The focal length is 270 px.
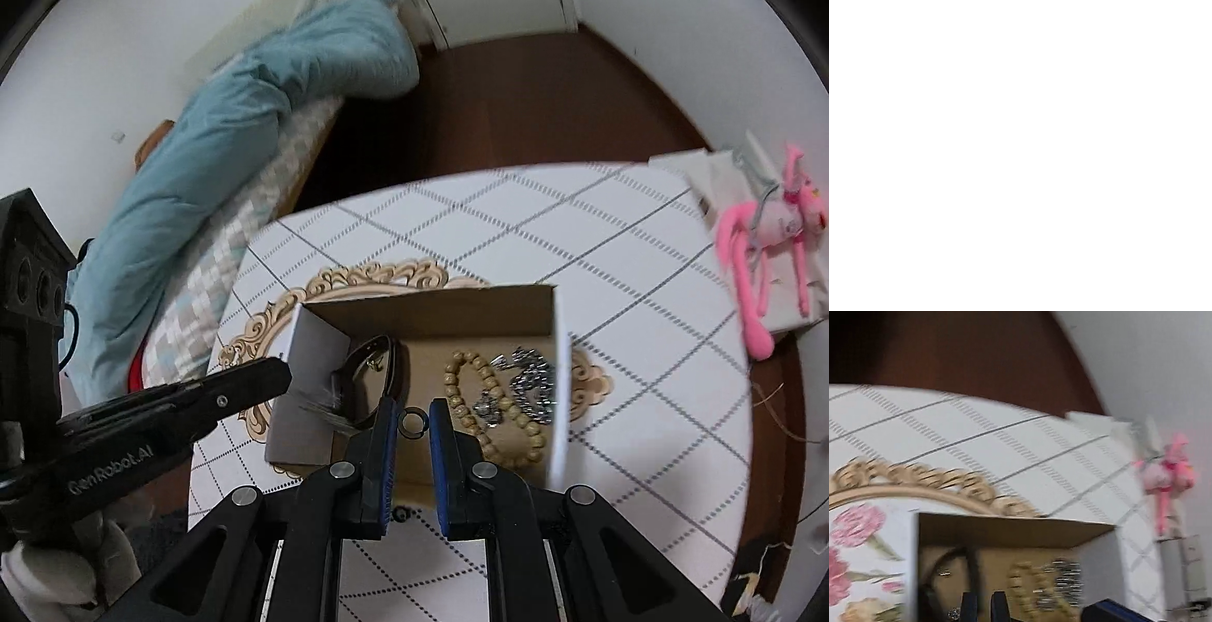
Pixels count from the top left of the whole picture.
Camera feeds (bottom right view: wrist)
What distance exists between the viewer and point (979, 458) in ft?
0.909

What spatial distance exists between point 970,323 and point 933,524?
4.442 feet

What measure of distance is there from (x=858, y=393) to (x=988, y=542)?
0.217m

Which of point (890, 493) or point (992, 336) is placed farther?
point (992, 336)

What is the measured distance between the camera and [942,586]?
0.193 m

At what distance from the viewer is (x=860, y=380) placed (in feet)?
2.586

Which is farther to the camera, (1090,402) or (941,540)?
(1090,402)

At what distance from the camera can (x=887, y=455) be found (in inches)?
9.17

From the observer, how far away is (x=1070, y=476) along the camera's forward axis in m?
0.324

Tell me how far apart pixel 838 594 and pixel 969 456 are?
181 millimetres

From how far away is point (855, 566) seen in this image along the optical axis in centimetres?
17.2

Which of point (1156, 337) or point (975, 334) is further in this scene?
point (975, 334)

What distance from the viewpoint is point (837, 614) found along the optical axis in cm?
14.5

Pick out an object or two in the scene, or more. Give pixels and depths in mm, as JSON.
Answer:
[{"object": "floral medallion", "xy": [838, 565], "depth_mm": 165}, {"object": "box", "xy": [1021, 530], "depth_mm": 202}]

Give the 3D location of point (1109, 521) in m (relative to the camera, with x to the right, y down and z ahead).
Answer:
(0.114, 0.064, 0.319)

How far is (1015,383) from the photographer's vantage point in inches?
43.73

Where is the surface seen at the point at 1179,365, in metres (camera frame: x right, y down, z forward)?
(0.580, -0.398, 0.801)

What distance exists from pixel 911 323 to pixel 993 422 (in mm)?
1089
